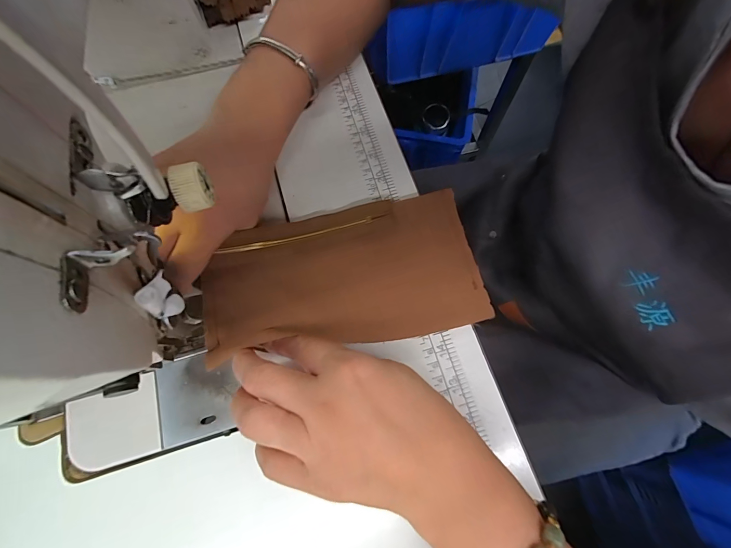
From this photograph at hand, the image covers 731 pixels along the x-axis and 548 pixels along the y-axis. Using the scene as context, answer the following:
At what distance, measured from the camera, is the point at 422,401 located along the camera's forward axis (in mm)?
187

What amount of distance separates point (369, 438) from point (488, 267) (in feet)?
0.935

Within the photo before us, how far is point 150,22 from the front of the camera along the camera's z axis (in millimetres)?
280

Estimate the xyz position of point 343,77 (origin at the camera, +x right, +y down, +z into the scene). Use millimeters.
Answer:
(-21, -188, 319)

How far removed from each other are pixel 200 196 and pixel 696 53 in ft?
0.833

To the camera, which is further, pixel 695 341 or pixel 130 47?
pixel 130 47

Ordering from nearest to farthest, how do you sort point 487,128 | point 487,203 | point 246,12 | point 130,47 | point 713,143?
point 713,143
point 130,47
point 246,12
point 487,203
point 487,128

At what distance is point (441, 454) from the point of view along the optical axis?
6.73 inches

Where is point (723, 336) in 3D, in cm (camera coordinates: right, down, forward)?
(19.2, 3.4, 17.9)

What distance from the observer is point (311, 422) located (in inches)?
6.79

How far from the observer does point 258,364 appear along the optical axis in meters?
0.189

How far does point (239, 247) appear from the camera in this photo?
0.250 metres

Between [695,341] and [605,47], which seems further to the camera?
[605,47]

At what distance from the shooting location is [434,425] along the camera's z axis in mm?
179

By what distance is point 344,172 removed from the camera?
294mm

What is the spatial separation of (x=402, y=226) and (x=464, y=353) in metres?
0.109

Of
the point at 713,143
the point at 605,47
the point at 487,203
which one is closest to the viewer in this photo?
the point at 713,143

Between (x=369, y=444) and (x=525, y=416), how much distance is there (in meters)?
0.193

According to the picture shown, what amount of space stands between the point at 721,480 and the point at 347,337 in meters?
0.569

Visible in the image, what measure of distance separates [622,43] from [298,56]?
21.0 centimetres

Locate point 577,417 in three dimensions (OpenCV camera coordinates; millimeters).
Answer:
(197, 133, 310)

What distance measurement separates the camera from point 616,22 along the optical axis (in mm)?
199

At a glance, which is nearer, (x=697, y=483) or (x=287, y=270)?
(x=287, y=270)
